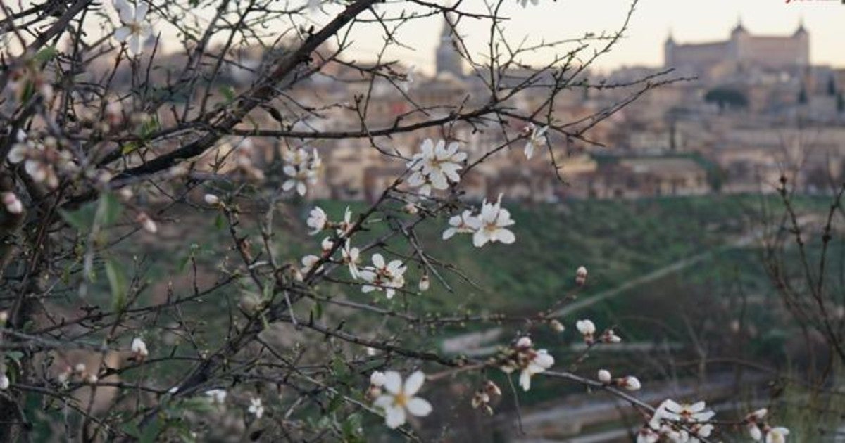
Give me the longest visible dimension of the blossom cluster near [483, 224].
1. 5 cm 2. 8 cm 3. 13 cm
1
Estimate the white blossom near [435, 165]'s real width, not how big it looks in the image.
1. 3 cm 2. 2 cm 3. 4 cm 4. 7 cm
3
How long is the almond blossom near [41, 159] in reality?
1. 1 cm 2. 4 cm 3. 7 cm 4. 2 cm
2
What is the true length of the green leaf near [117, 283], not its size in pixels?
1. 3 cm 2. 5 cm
1
